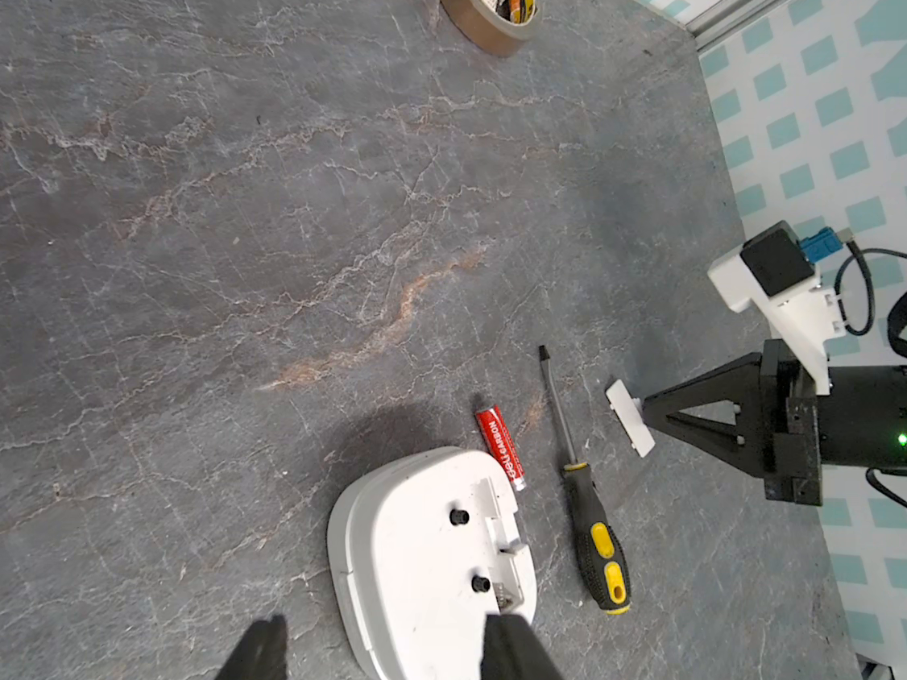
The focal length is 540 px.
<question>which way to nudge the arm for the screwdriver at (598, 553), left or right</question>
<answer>Right.</answer>
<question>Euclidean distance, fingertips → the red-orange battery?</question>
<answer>Approx. 224 mm.</answer>
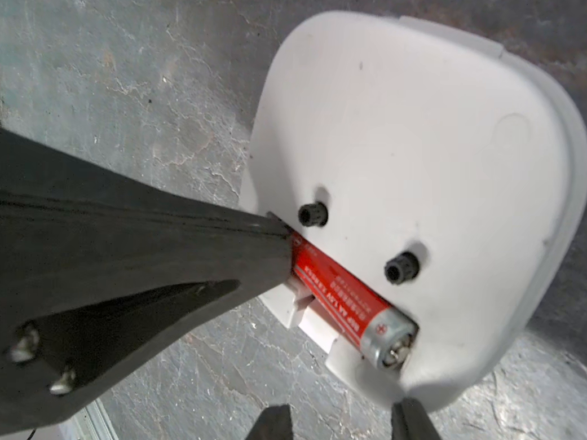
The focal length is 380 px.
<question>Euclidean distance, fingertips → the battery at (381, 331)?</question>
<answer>Approx. 26 mm.</answer>
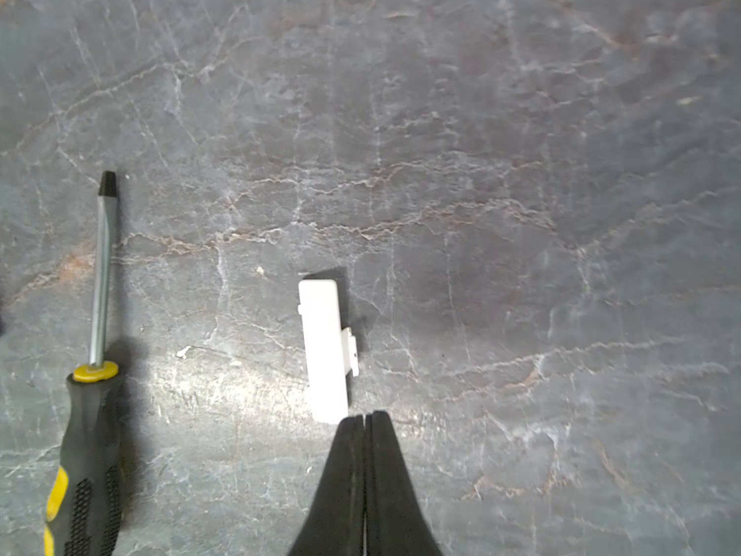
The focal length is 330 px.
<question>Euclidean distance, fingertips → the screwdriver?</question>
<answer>Approx. 120 mm.</answer>
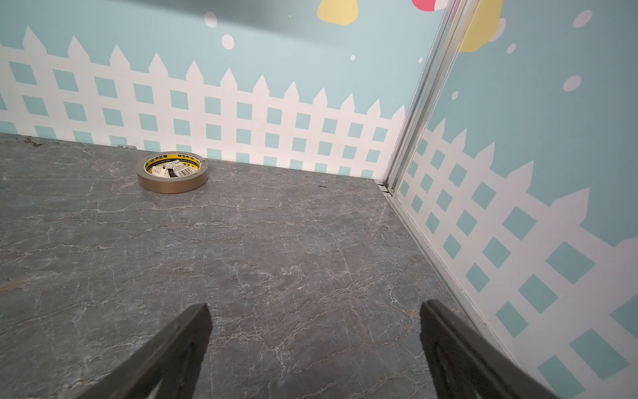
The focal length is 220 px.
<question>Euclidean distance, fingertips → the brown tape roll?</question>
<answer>Approx. 341 mm.</answer>
